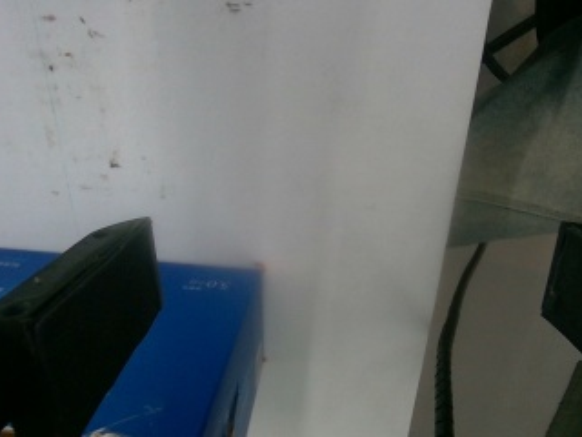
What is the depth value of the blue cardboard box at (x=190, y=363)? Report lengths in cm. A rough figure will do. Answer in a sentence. The blue cardboard box at (x=190, y=363) is at a depth of 23 centimetres.
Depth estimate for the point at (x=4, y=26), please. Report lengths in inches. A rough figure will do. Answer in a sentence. The distance from the camera to the point at (x=4, y=26) is 11 inches.
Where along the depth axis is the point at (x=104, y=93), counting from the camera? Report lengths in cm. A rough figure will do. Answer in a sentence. The distance between the lens and the point at (x=104, y=93) is 29 centimetres.
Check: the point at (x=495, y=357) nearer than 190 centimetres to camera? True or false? True
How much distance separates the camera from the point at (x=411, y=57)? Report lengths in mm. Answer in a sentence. The camera sees the point at (x=411, y=57) at a depth of 253 millimetres.
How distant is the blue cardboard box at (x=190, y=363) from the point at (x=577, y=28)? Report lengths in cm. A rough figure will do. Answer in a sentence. A string stretched from the point at (x=577, y=28) to the blue cardboard box at (x=190, y=363) would measure 47 centimetres.
